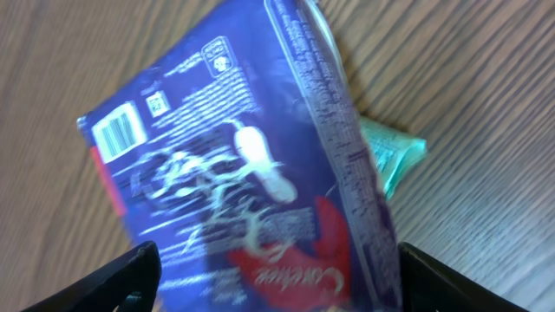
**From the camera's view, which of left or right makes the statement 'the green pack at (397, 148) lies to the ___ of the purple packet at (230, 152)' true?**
Right.

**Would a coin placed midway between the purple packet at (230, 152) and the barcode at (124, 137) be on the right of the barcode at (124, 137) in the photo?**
Yes.

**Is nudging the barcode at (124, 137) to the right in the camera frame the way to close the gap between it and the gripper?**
Yes.

